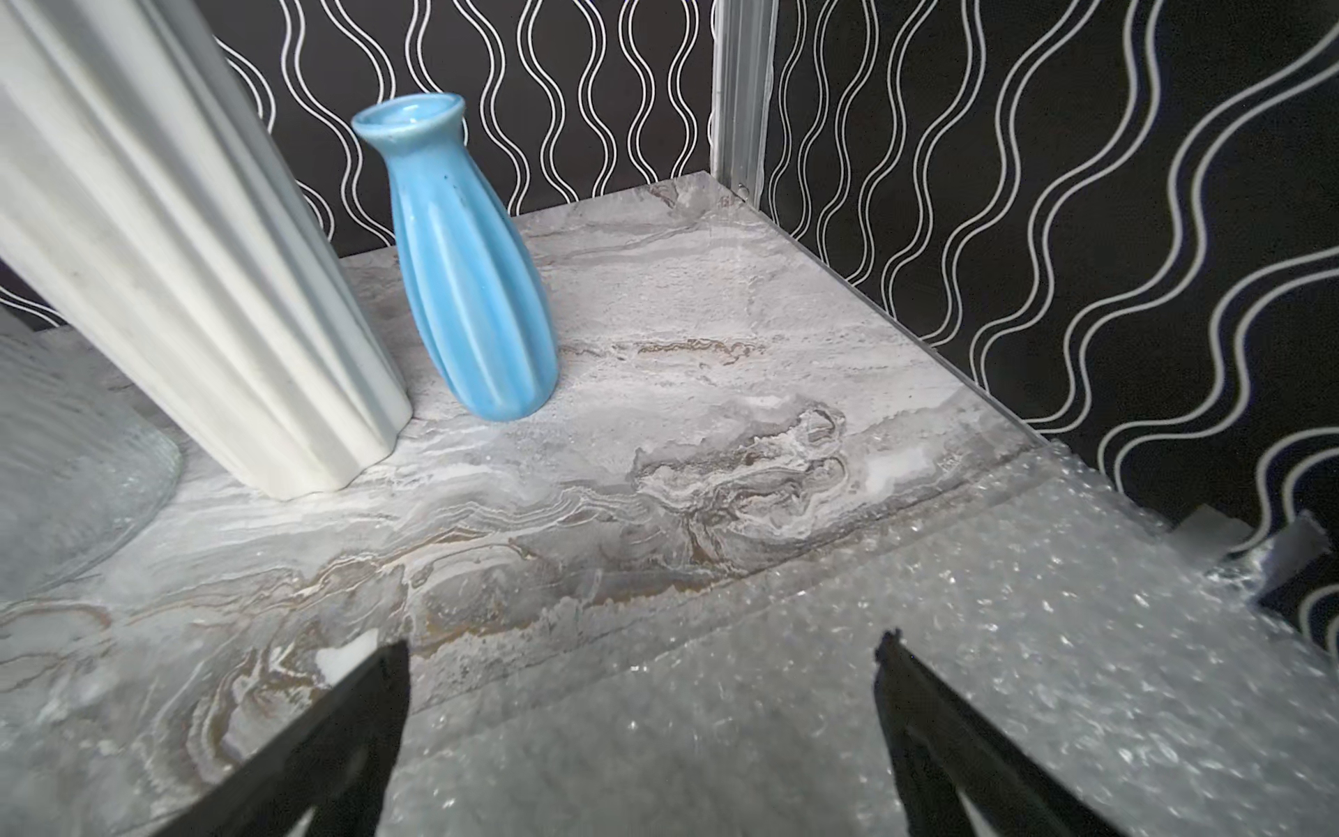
> Measured side to side, is the blue vase larger than 3.1 inches? Write 1 for yes and 0 for no.
0
> What depth does the camera see the blue vase at?
7.1 inches.
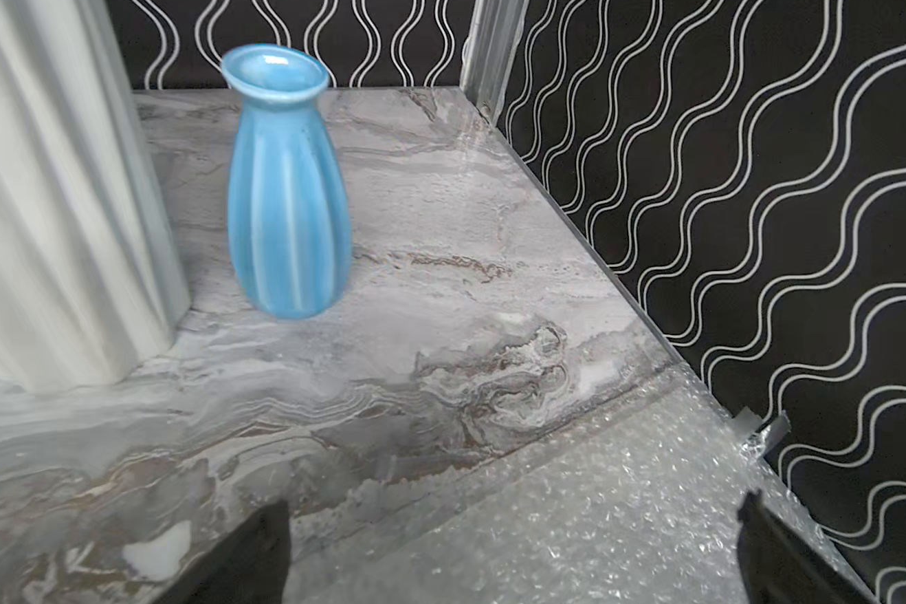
> What depth does the camera see the blue vase at?
7.9 inches.
